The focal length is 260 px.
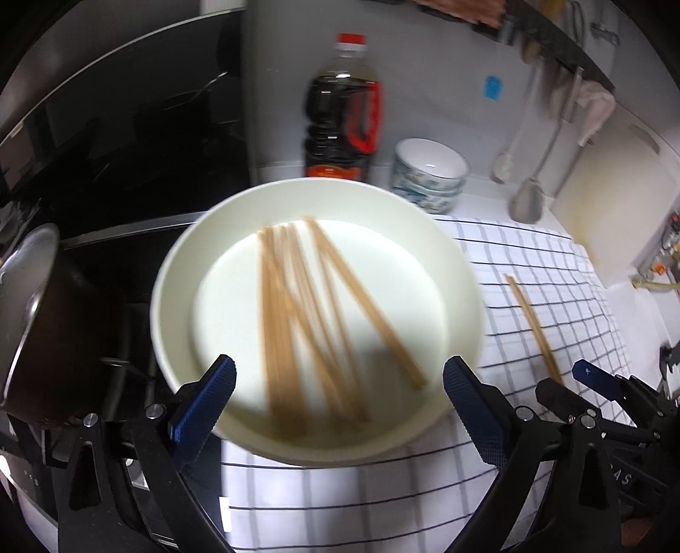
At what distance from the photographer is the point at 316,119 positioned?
0.26 m

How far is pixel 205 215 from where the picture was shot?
0.23 meters

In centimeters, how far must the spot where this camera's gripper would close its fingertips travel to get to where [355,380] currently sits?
9.4

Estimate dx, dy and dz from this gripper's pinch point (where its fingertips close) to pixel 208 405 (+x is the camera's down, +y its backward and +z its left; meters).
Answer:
(0.009, 0.052, 0.048)

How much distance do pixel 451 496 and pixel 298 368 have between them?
0.19m

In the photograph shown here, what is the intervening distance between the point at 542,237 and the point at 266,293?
0.50m

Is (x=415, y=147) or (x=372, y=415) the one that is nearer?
(x=372, y=415)

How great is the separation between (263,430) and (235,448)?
3.4cm

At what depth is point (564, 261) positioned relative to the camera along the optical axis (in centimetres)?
38.5

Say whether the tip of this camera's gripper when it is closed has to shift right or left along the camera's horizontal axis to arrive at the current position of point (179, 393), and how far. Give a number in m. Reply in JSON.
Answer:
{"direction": "left", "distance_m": 0.057}

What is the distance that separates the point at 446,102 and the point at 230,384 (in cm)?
46.7

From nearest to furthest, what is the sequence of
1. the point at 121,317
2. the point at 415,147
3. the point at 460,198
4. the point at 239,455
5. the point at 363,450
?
the point at 363,450
the point at 239,455
the point at 121,317
the point at 415,147
the point at 460,198

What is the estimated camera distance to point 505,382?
9.46 inches

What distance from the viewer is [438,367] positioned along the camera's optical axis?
8.90 inches

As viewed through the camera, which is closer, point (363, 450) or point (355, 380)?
point (363, 450)

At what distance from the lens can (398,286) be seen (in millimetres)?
278

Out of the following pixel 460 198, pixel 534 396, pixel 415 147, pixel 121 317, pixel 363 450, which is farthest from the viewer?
pixel 460 198

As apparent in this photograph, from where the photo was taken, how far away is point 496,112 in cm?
33.1

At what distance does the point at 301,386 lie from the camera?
0.667ft

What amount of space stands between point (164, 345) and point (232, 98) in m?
0.27

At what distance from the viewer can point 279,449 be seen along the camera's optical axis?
141 mm

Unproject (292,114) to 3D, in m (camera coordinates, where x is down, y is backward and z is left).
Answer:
(-0.257, -0.330, 0.072)

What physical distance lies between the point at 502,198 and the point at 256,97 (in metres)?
0.53

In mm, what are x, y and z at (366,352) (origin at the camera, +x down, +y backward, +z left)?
(61, -229, -24)

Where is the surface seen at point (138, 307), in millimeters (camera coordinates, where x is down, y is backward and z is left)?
(27, -246, 244)

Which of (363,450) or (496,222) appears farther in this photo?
(496,222)

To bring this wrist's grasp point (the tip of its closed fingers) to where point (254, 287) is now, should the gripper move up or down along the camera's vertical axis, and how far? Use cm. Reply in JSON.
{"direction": "up", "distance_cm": 3.2}
